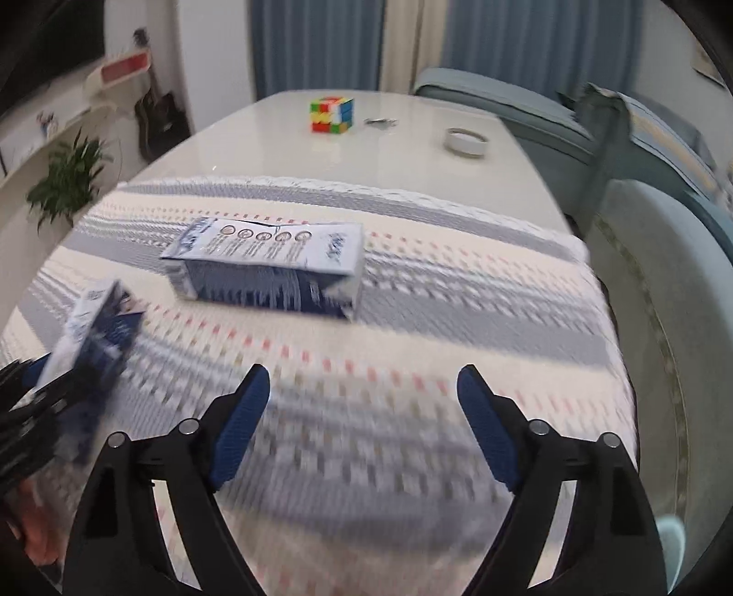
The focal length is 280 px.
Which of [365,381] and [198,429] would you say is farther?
[365,381]

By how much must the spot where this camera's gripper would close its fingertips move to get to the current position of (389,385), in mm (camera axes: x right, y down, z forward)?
(11, 11, 18)

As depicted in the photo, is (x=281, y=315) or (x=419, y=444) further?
(x=281, y=315)

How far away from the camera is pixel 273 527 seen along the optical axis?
0.314 ft

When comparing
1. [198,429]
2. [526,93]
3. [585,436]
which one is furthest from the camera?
[526,93]

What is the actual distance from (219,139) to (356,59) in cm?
160.9

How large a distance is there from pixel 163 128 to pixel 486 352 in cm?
206.7

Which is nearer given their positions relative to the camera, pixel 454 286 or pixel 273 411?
pixel 273 411

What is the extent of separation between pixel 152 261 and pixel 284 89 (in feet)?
6.79

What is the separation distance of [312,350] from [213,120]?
6.457 feet

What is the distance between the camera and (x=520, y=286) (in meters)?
0.20

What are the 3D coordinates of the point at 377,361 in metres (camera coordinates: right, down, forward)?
(0.007, 0.036, 0.156)

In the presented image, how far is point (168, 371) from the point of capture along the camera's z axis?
142mm

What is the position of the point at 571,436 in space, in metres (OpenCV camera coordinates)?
(0.125, 0.084, 0.122)

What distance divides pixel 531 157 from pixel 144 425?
1.15 meters

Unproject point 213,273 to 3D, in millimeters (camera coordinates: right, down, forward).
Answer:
(-93, -15, 155)

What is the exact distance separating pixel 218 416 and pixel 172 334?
0.393 ft

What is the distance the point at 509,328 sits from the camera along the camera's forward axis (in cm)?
17.3

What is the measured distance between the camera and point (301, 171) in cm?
31.1

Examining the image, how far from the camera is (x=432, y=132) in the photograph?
1.427ft

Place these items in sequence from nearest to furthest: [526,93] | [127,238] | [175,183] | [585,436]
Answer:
[585,436], [127,238], [175,183], [526,93]

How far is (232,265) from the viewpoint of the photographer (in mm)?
149

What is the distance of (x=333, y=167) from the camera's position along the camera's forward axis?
318 millimetres

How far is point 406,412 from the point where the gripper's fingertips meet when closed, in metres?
0.03

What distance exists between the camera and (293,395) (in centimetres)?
14.1

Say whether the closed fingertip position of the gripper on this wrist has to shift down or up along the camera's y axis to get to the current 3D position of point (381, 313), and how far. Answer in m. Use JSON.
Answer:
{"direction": "up", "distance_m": 0.027}

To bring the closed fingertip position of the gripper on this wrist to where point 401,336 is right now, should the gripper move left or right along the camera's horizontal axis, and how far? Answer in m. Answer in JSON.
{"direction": "right", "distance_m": 0.020}
